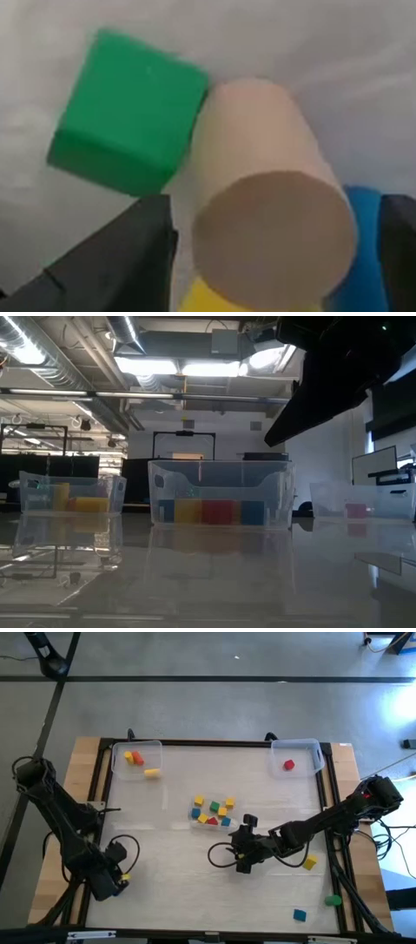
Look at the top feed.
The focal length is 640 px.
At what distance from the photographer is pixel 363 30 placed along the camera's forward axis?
160mm

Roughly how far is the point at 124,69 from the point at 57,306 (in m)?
0.090

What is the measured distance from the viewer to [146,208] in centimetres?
9.8

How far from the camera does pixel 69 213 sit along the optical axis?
0.179 meters

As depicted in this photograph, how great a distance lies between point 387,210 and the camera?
0.327ft

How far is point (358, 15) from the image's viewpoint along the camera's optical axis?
0.158 metres

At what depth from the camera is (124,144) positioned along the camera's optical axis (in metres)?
0.145

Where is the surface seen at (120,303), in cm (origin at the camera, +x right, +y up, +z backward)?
(-1.0, -1.7, -7.4)

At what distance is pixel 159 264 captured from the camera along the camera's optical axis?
0.305 feet

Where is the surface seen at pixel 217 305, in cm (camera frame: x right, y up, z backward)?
(0.2, -4.1, -17.8)

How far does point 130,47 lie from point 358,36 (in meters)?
0.058

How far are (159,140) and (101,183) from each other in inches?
0.87

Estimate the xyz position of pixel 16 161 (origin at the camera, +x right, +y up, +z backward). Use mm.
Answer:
(-52, -1, -172)

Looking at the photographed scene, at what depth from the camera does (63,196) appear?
0.176 m

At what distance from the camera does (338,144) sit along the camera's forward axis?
0.172 meters
